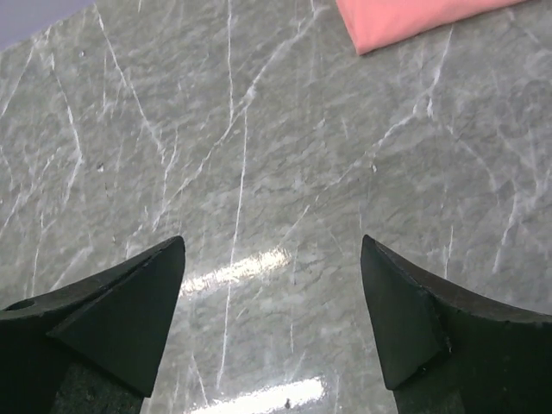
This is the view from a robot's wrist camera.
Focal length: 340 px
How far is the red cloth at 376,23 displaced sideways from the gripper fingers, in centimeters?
Should be 11.0 centimeters right.
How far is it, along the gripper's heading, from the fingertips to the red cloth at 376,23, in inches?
12.9 inches in the pointing direction.
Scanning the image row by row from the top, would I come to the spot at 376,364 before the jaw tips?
No.
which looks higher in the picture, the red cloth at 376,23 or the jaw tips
In the picture, the red cloth at 376,23 appears higher than the jaw tips.
